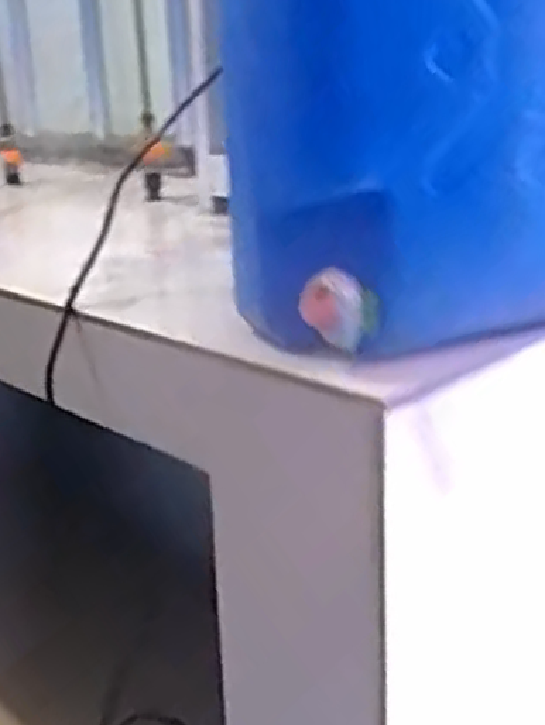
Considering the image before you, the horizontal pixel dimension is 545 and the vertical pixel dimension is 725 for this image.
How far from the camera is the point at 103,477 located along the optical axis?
80.3cm

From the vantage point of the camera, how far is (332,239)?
591mm

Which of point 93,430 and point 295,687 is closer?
point 295,687

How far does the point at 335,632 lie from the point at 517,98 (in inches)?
14.70

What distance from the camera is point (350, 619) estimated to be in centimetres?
61.7

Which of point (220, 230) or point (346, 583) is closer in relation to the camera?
point (346, 583)

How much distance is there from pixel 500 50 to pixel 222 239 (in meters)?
0.585

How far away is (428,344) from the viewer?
1.959 ft

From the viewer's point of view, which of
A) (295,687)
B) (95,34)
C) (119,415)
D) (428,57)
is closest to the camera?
(428,57)

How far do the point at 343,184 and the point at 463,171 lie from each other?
0.076 metres

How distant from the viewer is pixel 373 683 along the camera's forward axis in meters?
0.615

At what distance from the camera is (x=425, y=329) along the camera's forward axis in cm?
59.1

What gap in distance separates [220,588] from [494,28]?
453 mm

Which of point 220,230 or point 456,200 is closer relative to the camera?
point 456,200

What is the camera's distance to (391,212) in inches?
22.18

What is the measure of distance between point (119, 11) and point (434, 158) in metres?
1.270

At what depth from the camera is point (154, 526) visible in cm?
77.2

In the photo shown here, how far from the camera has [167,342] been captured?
2.323 feet

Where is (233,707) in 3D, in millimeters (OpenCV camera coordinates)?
(-30, 273, 749)

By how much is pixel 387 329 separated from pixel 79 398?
12.61 inches

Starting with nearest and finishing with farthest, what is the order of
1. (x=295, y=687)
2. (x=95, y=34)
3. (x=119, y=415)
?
(x=295, y=687) → (x=119, y=415) → (x=95, y=34)

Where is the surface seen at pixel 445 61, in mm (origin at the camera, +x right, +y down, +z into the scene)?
(107, -186, 551)

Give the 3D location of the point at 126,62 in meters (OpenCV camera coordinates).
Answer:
(-0.262, -0.539, 1.627)
